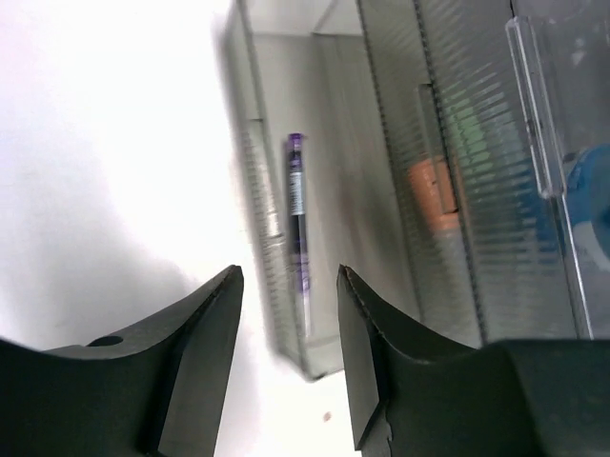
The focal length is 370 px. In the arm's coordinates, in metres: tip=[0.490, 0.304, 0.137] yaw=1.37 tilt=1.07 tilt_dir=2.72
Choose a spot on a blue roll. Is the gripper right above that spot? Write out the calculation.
Blue roll: pixel (591, 205)
Where the gripper would land: (234, 279)
Offset right in the image ~ 0.126 m
Offset up in the image ~ 0.032 m
Image right, in the arm's axes = (cos(yaw), sin(yaw)) = (cos(1.37), sin(1.37)) = (0.199, 0.980)
Image up, in the arm's axes = (-sin(yaw), cos(yaw)) = (-0.980, 0.199)
Move = offset right * image right + offset up * image up = 0.126 * (0.199, 0.980) + 0.032 * (-0.980, 0.199) = (-0.006, 0.130) m
Goal = tip + move = (0.490, 0.304) + (-0.006, 0.130) = (0.484, 0.434) m
Length of the move = sqrt((-0.006)**2 + 0.130**2) = 0.130 m
Lined up (within 0.02 m)? 0.130 >= 0.02, so no
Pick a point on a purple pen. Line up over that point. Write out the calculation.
Purple pen: pixel (295, 218)
Where the gripper would land: (234, 279)
Offset right in the image ~ 0.042 m
Offset up in the image ~ 0.044 m
Image right, in the arm's axes = (cos(yaw), sin(yaw)) = (cos(1.37), sin(1.37)) = (0.199, 0.980)
Image up, in the arm's axes = (-sin(yaw), cos(yaw)) = (-0.980, 0.199)
Move = offset right * image right + offset up * image up = 0.042 * (0.199, 0.980) + 0.044 * (-0.980, 0.199) = (-0.035, 0.050) m
Goal = tip + move = (0.490, 0.304) + (-0.035, 0.050) = (0.455, 0.354) m
Length of the move = sqrt((-0.035)**2 + 0.050**2) = 0.061 m
Lined up before the move (within 0.02 m)? 0.061 >= 0.02, so no
